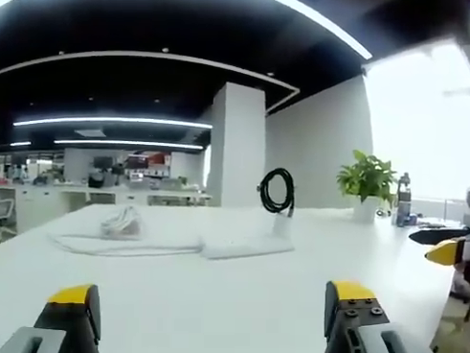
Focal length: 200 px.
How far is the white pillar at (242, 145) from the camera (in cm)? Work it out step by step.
Real span ≈ 88.4 cm
Edges: (211, 144), (264, 146)
Span in pixels = √((264 − 211)² + (146 − 144)²) = 53 px
Depth = focal length × real span ÷ span in pixels = 200 × 88.4 ÷ 53 = 333.6 cm
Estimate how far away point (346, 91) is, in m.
2.107
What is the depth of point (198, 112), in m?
4.418
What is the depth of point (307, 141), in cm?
294.3
